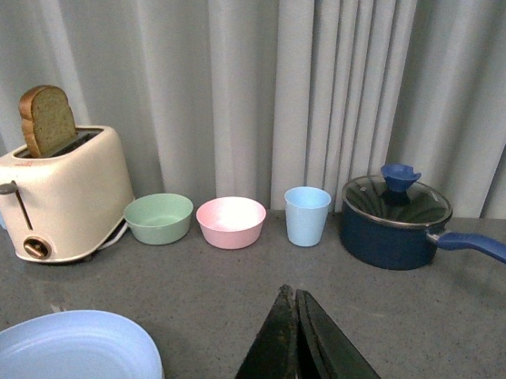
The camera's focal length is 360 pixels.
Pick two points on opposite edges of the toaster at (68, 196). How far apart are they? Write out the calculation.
Physical size ≈ 21.4 cm
Opposite edges: (3, 219), (128, 176)
Apparent size = √((128 − 3)² + (219 − 176)²) = 132 px
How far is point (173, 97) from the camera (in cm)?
63.1
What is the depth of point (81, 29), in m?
0.580
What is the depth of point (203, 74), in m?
0.626
